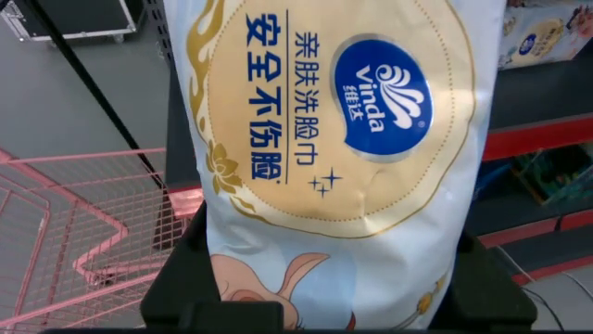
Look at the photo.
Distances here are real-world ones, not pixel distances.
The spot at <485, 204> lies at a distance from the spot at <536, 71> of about 43.7 cm.
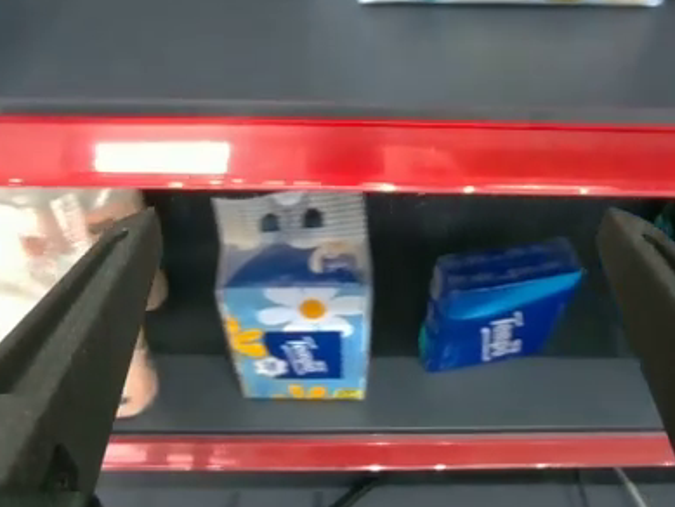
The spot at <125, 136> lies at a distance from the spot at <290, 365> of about 33.9 cm.
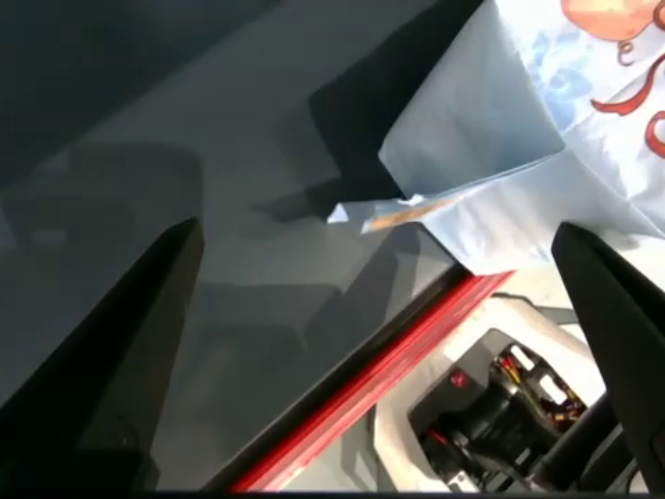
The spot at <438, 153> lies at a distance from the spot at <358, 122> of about 6.5 cm.
